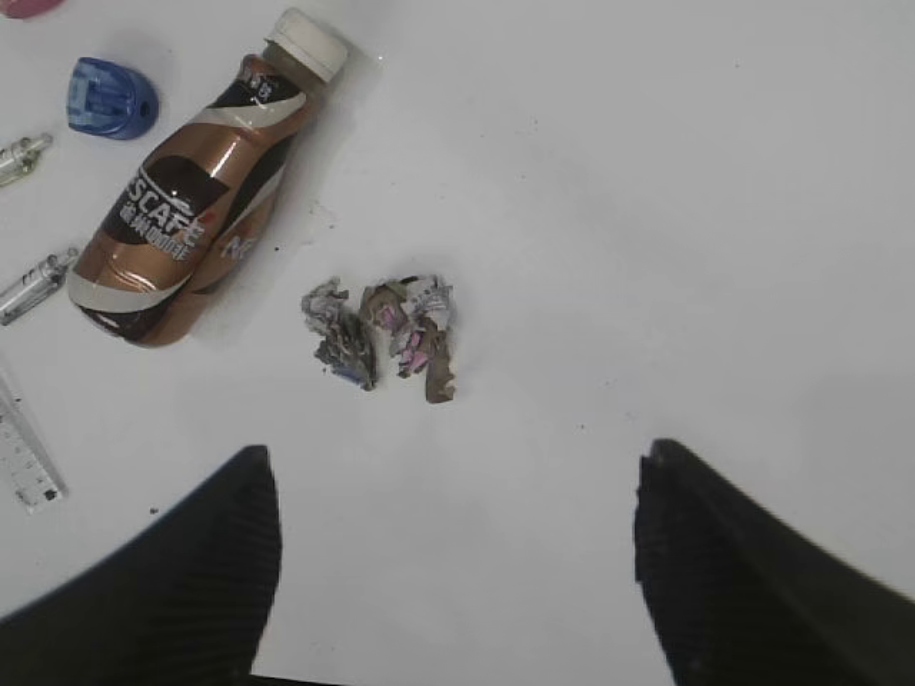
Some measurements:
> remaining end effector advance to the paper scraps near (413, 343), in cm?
19.3 centimeters
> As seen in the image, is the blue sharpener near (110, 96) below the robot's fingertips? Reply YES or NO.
NO
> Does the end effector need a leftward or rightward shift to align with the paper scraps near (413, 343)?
left
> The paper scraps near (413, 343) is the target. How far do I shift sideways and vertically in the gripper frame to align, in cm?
1.5 centimeters to the left; 7.4 centimeters down
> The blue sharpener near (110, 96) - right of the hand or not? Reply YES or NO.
NO
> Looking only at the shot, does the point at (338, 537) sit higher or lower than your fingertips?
lower
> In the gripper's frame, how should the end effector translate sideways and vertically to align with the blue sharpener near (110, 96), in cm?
16.1 centimeters to the left; 2.8 centimeters up
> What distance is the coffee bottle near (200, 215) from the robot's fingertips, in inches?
8.8 inches
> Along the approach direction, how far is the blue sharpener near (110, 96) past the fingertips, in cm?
26.1 centimeters
